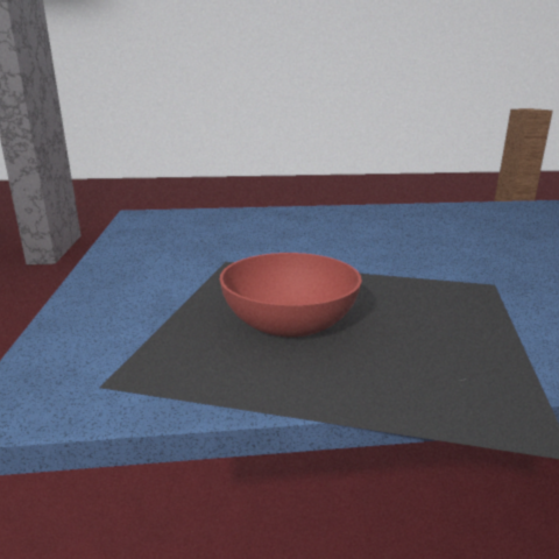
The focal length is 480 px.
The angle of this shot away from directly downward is 68 degrees.
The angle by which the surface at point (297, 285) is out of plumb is 40 degrees.
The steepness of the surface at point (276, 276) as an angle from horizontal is 61 degrees.
